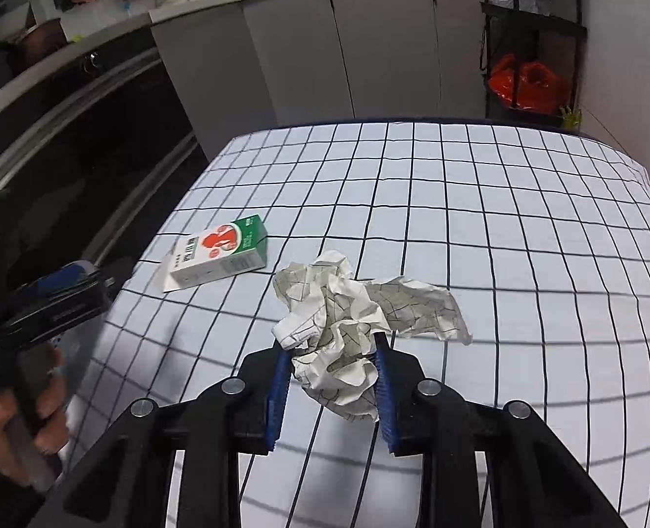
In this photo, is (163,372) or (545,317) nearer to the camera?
(545,317)

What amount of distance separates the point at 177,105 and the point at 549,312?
92.3 centimetres

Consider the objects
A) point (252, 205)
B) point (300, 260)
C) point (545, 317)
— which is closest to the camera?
point (545, 317)

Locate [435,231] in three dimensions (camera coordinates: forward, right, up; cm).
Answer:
(26.8, 10.3, 3.0)

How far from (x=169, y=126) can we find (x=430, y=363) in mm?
834

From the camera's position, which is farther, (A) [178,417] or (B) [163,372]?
(B) [163,372]

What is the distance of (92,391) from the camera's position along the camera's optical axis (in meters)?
0.22

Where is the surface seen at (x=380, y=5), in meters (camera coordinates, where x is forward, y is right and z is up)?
(0.736, 0.185, 0.886)

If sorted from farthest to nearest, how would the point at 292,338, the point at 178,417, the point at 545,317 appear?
1. the point at 545,317
2. the point at 292,338
3. the point at 178,417

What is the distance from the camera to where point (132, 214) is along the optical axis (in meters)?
0.62

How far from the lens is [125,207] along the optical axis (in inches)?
23.67

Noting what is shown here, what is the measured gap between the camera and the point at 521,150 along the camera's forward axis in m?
0.32

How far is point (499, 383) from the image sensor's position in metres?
0.17

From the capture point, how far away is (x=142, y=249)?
0.67 metres

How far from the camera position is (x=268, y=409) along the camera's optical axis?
0.07 metres

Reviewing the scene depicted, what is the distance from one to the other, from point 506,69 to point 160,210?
103.7 centimetres

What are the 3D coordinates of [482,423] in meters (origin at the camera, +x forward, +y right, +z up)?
(0.064, 0.042, -0.043)

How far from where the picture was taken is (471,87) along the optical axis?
0.88 meters

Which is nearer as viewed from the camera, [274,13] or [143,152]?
[143,152]

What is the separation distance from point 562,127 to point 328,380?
2.905ft

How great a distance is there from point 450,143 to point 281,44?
0.97m

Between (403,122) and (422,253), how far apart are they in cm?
25.6

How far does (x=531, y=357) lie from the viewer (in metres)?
0.17
